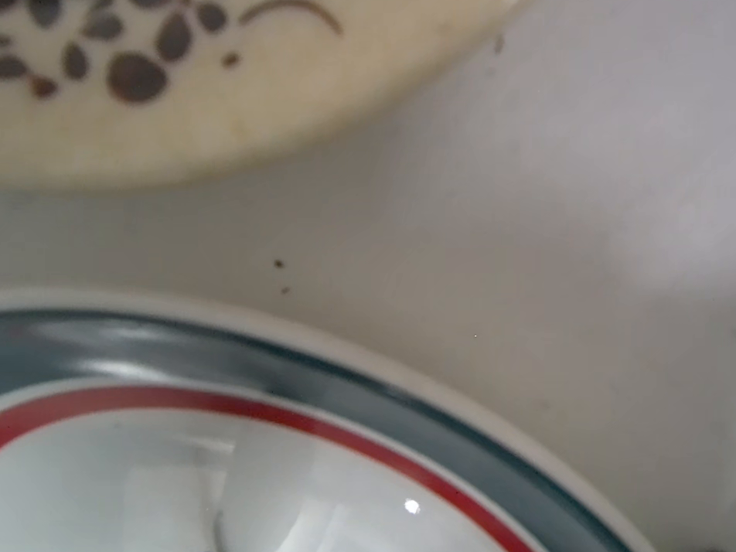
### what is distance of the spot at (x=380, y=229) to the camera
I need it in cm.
7.2

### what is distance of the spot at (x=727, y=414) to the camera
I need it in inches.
2.7

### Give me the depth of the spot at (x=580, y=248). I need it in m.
0.066

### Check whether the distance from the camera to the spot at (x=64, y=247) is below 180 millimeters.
yes

